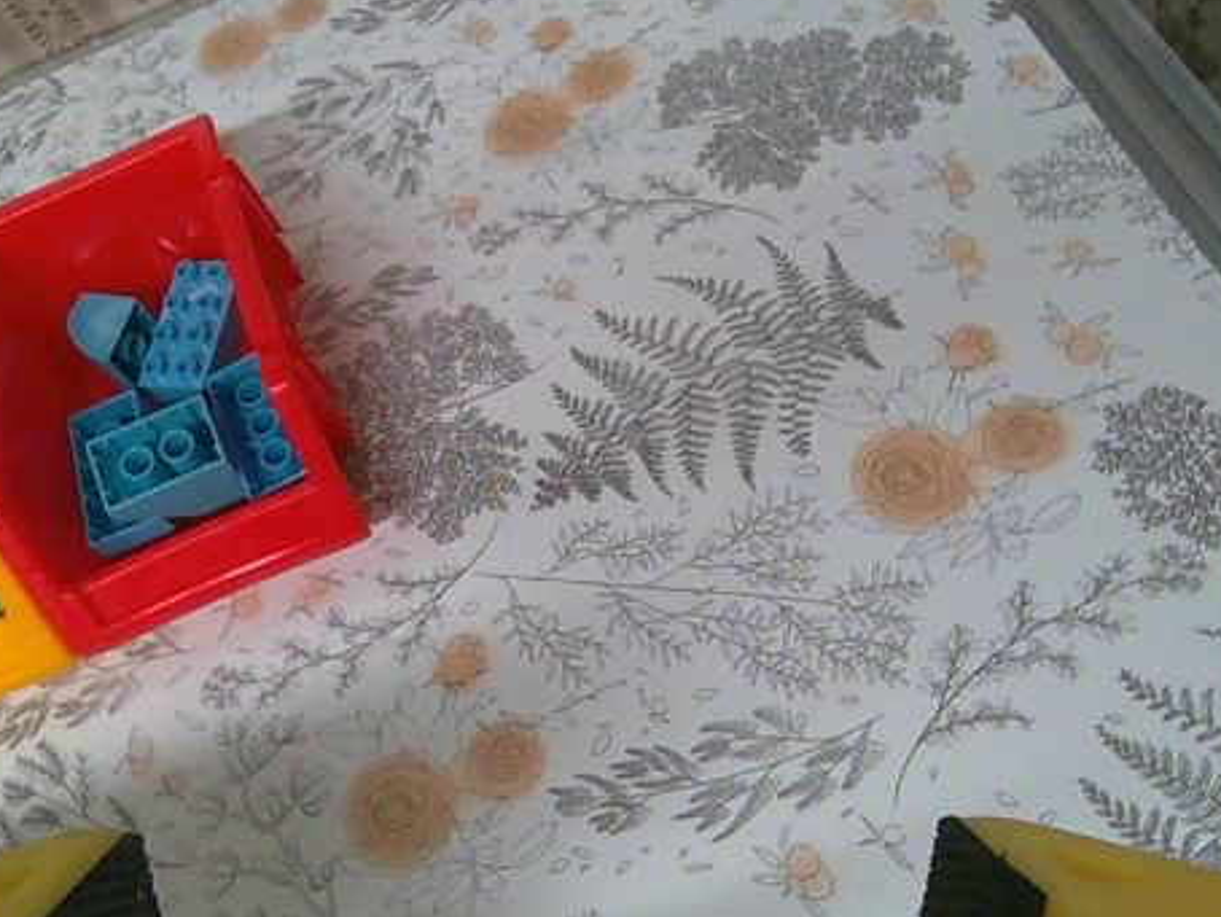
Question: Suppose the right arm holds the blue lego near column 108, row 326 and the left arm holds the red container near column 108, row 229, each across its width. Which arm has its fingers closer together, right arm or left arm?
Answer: right arm

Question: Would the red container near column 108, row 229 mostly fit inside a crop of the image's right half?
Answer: no

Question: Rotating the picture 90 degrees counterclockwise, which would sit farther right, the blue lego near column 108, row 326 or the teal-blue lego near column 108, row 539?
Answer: the teal-blue lego

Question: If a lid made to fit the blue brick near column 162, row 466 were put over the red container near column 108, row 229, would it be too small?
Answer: yes

